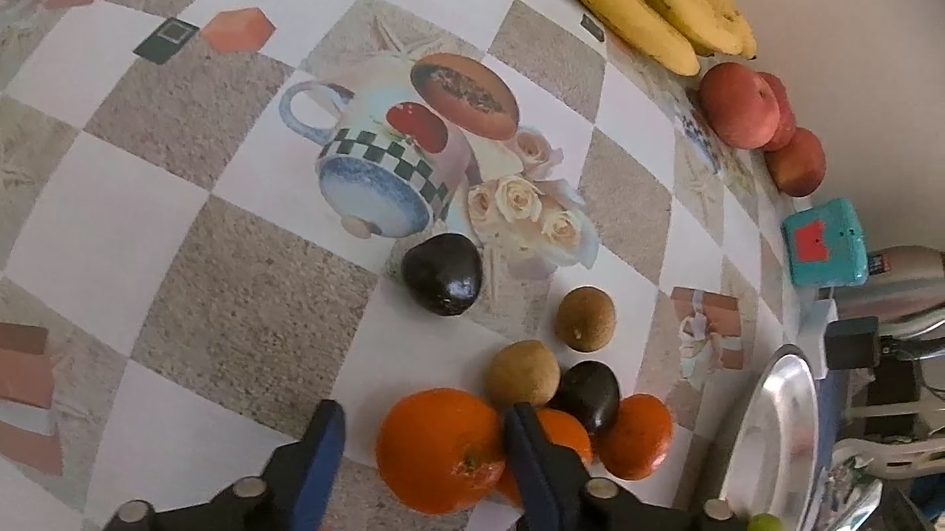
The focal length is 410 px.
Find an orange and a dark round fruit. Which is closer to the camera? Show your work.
Orange: pixel (441, 456), depth ≈ 10.5 cm
Dark round fruit: pixel (441, 271), depth ≈ 12.5 cm
Compare the depths: 10.5 < 12.5
Closer to the camera: orange
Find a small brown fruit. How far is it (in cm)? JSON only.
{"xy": [585, 322], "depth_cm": 14.4}
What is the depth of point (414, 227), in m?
0.14
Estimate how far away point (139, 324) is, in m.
0.11
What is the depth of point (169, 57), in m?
0.12
